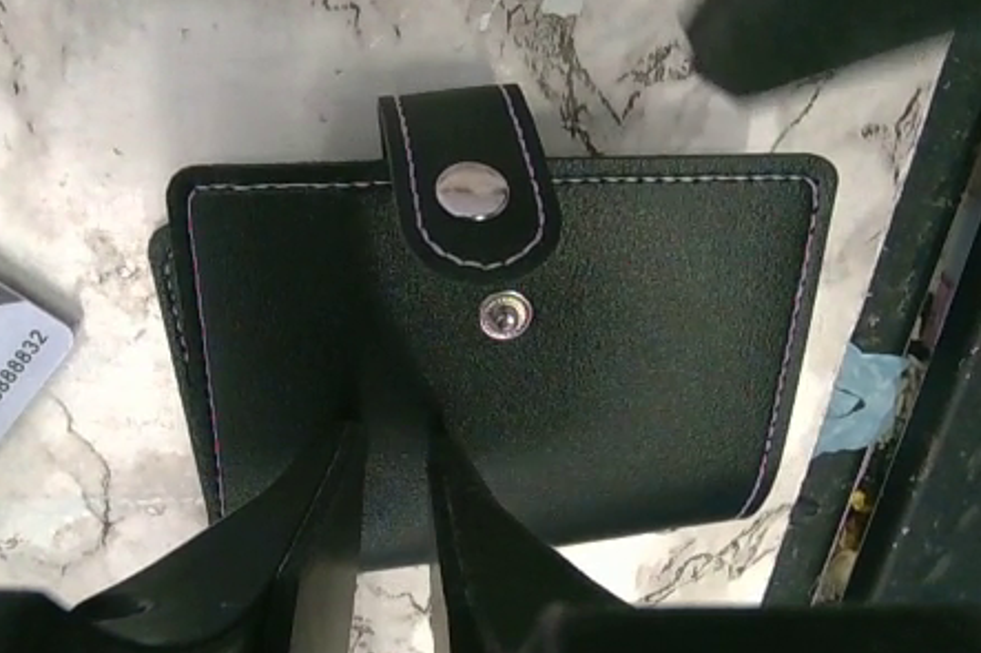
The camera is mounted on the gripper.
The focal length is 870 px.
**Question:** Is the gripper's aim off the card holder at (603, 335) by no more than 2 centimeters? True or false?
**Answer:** False.

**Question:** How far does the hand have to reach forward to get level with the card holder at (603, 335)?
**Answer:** 1.2 centimeters or so.

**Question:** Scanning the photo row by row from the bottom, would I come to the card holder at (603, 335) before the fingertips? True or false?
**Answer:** False.

